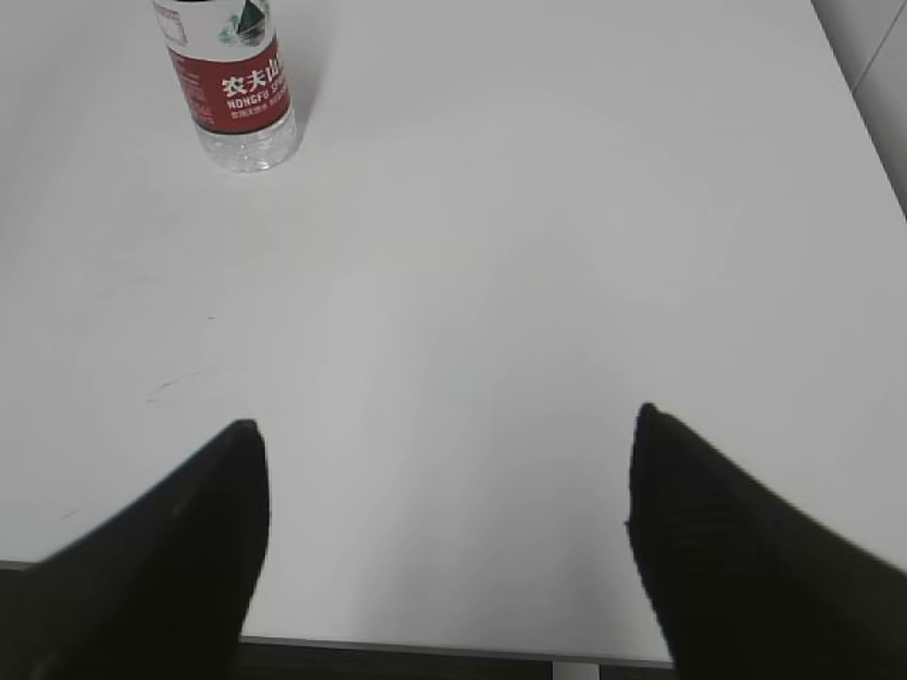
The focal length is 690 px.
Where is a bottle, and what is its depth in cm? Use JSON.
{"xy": [221, 41], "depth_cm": 38.5}
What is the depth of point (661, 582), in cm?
10.6
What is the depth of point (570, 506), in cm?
34.0
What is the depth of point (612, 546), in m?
0.330
